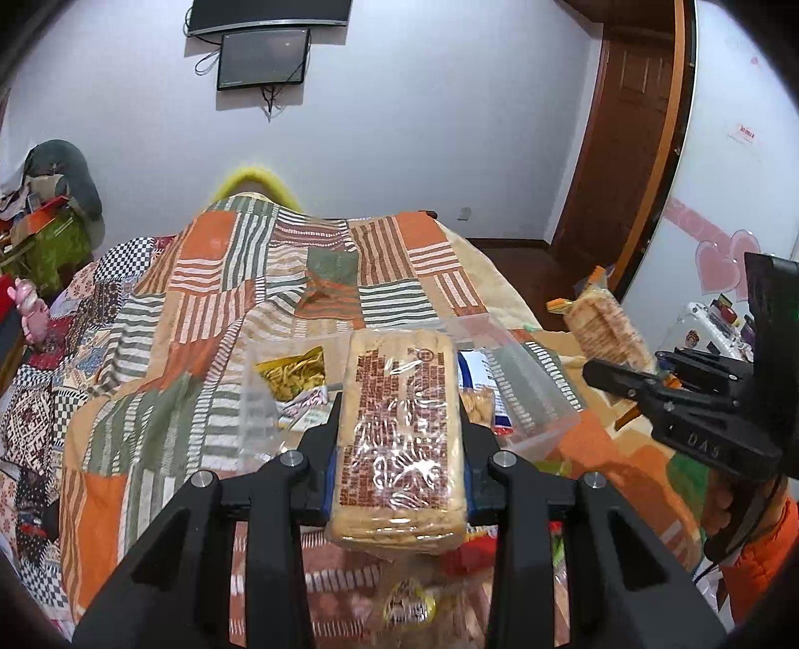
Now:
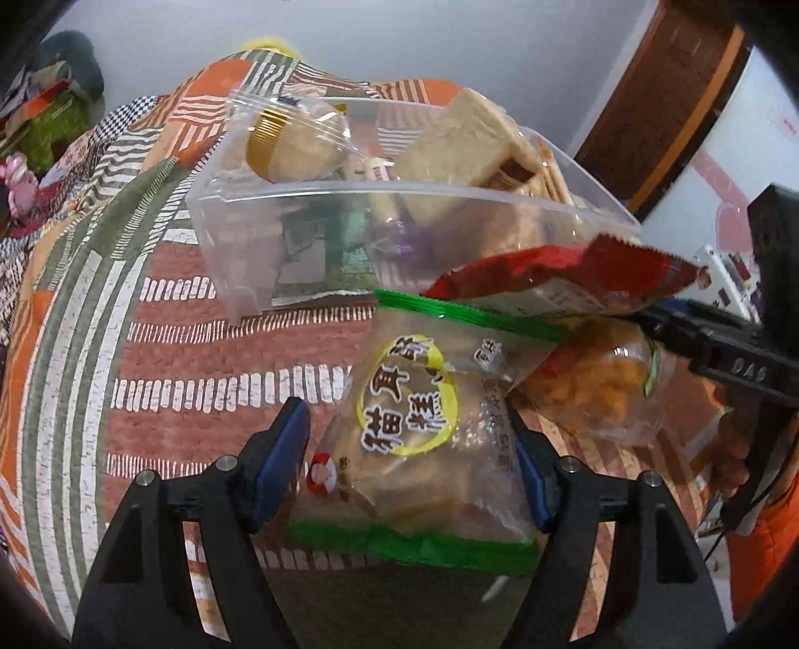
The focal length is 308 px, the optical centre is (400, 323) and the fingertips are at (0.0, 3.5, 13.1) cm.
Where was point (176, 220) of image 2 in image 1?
[207, 446]
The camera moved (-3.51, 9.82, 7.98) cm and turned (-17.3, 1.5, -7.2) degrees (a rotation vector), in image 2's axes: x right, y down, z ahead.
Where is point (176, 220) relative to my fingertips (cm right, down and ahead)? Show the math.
Match in image 1: (207, 446)
Lens distortion: too large to triangulate
Estimated depth ≈ 17.8 cm
Right of the camera ≈ -17.0 cm
Down from the camera ≈ -7.8 cm
From the fingertips = (right, down, depth) − fingertips = (-17.0, -7.8, 17.8) − (0.0, 3.5, 13.1) = (-17.0, -11.3, 4.7) cm
Between the fingers? no
